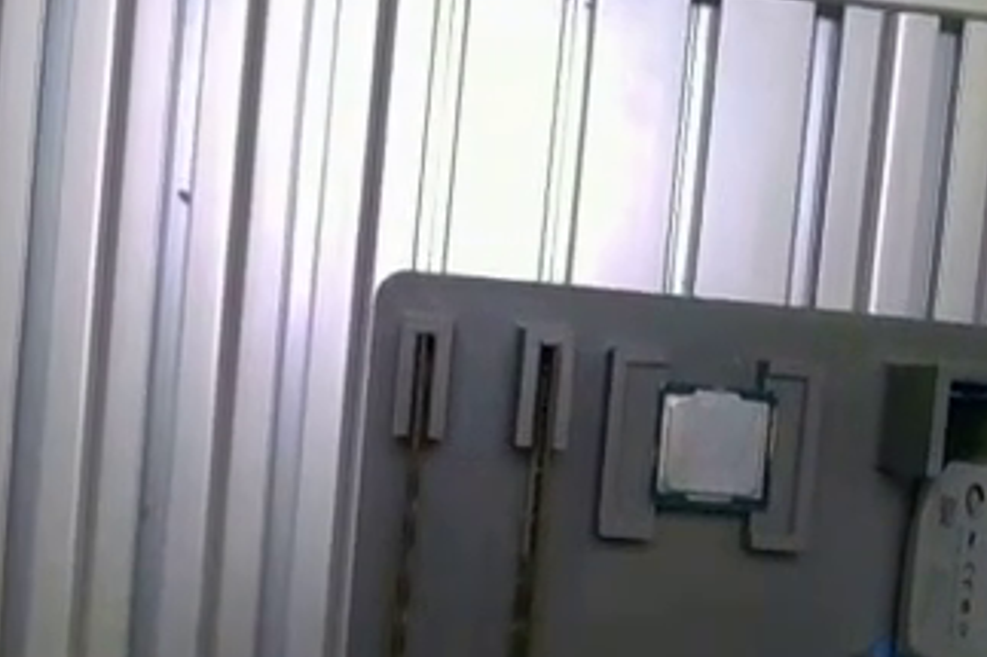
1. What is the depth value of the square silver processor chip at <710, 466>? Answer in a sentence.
The z-distance from the camera to the square silver processor chip at <710, 466> is 36.4 cm.
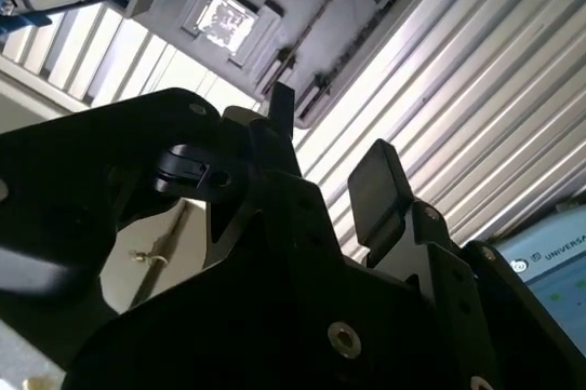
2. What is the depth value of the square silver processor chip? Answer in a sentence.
The z-distance from the camera to the square silver processor chip is 32.3 cm.
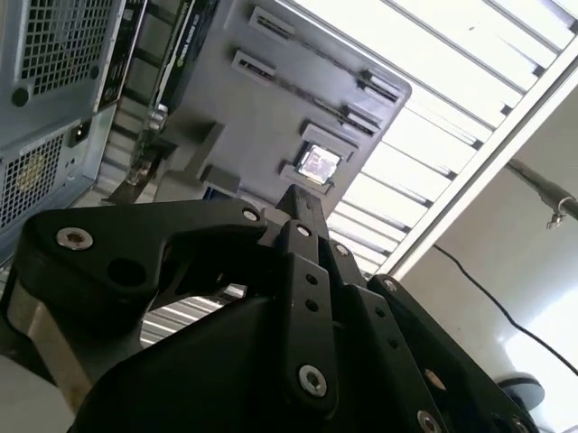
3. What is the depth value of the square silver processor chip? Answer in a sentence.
The z-distance from the camera to the square silver processor chip is 35.6 cm.
